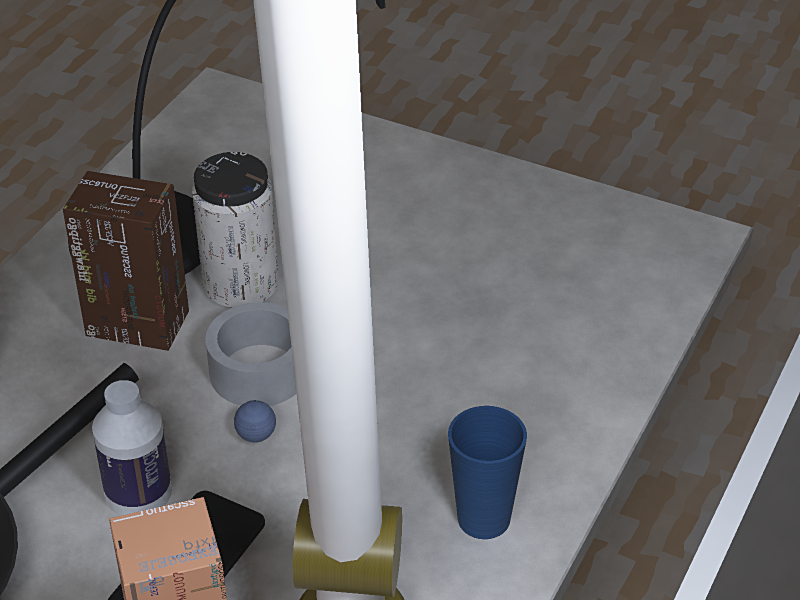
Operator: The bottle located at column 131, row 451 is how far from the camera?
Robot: approximately 1.47 metres
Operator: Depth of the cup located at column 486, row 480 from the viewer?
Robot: approximately 1.44 metres
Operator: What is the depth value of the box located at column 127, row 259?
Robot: approximately 1.62 metres
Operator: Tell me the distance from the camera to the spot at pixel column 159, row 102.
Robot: approximately 3.47 metres
